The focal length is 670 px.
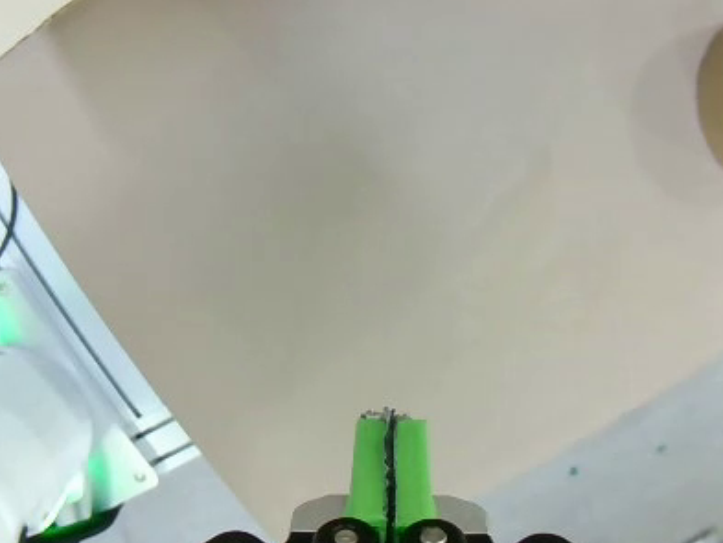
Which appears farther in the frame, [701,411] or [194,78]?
[701,411]

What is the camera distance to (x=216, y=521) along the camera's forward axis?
1318 millimetres

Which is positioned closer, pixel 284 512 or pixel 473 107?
pixel 473 107

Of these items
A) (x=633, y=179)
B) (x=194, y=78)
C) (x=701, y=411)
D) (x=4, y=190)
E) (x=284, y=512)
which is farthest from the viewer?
(x=701, y=411)

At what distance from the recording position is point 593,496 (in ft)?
4.712

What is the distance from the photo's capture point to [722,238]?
0.407 metres

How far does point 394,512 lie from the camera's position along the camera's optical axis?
0.114m

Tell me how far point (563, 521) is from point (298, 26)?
1.411 m

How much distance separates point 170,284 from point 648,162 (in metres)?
0.302

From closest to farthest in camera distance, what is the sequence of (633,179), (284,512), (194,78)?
(194,78)
(633,179)
(284,512)

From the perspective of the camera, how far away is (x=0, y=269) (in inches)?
20.37

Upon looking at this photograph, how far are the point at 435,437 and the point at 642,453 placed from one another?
47.37 inches

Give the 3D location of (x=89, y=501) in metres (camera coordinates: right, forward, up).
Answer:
(-0.255, 0.566, -0.215)

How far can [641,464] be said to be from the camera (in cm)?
142.6

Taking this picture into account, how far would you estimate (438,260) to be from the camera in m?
0.394

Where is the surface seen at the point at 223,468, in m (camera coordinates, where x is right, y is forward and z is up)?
(-0.091, 0.421, -0.129)

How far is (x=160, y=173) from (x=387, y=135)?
0.130m

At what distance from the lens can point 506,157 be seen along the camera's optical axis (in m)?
0.381

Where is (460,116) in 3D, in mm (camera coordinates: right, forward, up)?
(57, 372, 88)

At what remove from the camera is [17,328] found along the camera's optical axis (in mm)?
525

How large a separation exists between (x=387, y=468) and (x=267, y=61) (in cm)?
28.2

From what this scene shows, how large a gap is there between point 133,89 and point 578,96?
0.845ft

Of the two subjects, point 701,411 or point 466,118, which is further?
point 701,411
